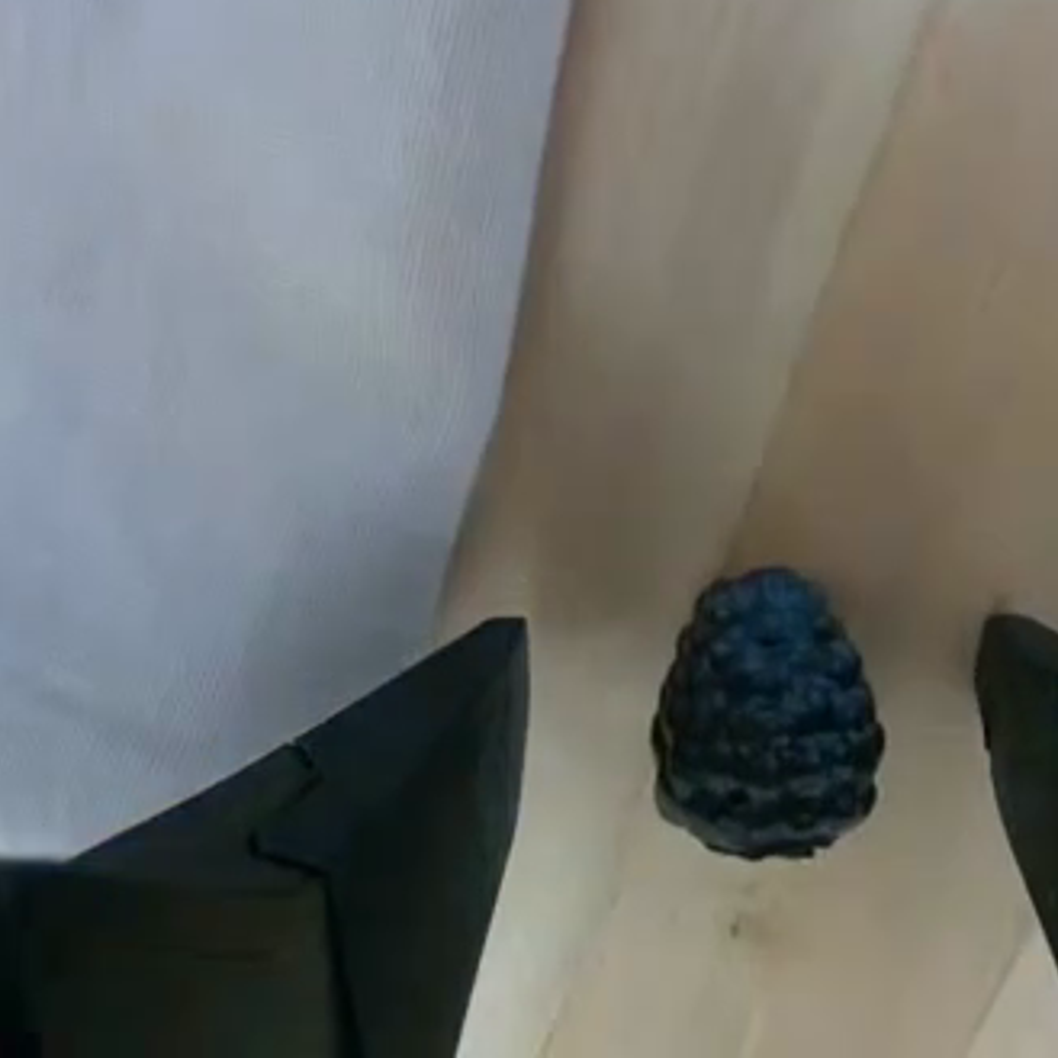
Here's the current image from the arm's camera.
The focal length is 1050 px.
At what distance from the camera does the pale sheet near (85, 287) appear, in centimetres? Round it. The camera is 9 centimetres from the pale sheet near (85, 287).
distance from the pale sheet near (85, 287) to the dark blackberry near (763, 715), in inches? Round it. It's about 3 inches.
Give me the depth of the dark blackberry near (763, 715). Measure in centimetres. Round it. It's roughly 10 centimetres from the lens.
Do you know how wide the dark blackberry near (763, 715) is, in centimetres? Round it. 2 centimetres wide.
